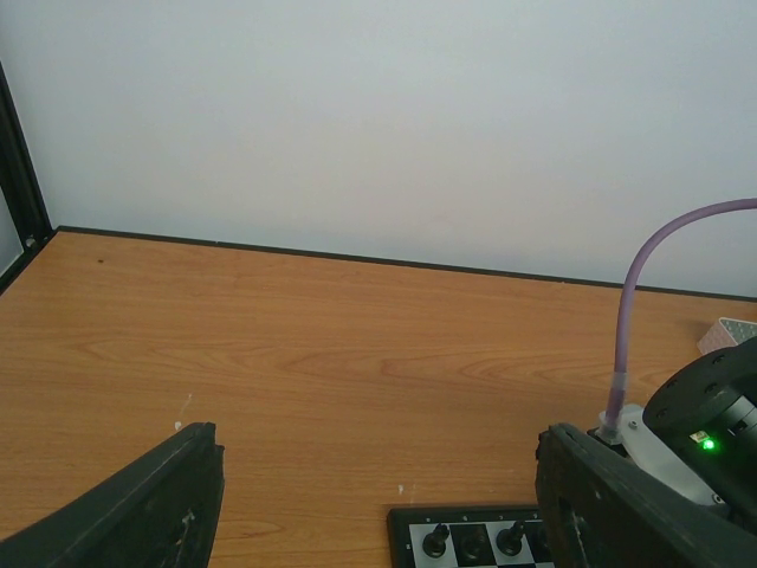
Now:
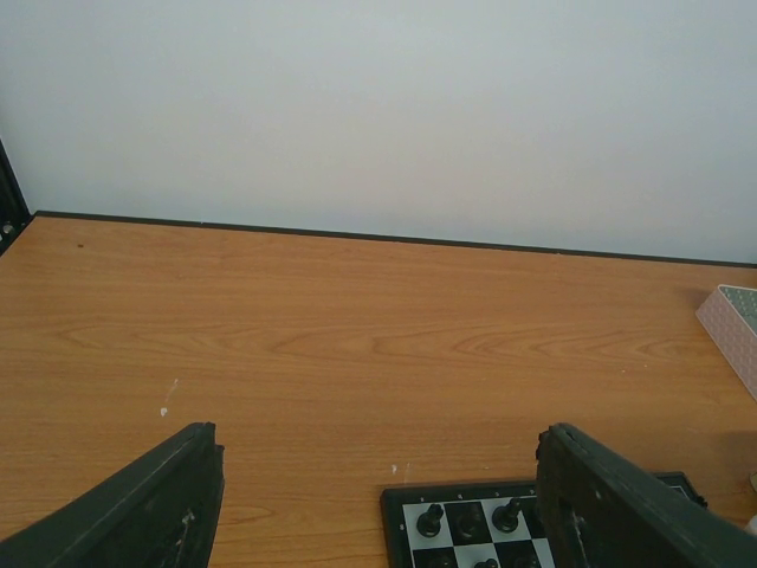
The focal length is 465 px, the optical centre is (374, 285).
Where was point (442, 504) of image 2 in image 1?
[448, 525]
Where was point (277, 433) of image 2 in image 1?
[287, 450]
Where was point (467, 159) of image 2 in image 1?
[476, 188]
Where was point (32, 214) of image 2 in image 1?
[54, 229]
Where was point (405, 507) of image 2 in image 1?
[411, 526]
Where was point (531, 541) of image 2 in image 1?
[534, 564]
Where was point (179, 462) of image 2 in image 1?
on the gripper
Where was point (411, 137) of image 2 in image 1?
[422, 166]
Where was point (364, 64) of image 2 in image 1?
[380, 97]
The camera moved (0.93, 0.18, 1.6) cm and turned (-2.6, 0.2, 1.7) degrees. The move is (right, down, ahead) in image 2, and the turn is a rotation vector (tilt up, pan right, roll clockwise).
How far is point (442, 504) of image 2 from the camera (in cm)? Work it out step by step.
In image 1: (448, 525)
Lens distortion: small
With the camera's turn undone = (448, 525) rotated by (2.6, -0.2, -1.7) degrees = (451, 497)
Shift in x = 451 - 442 = 9 px, too small to triangulate
Depth ≈ 36.1 cm
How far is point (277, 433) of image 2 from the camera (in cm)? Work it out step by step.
In image 1: (287, 450)
Lens distortion: small
With the camera's turn undone = (287, 450) rotated by (2.6, -0.2, -1.7) degrees = (291, 429)
Shift in x = 291 - 277 = 14 px
Pixels from centre = 291 - 374 = -83 px
Depth = (focal length · move right - pixels from centre · move ahead) / shift = (465 · 0.93 - (-83) · 1.6) / 14 = (432.45 - (-132.8)) / 14 = 565.25 / 14 = 40.4 cm
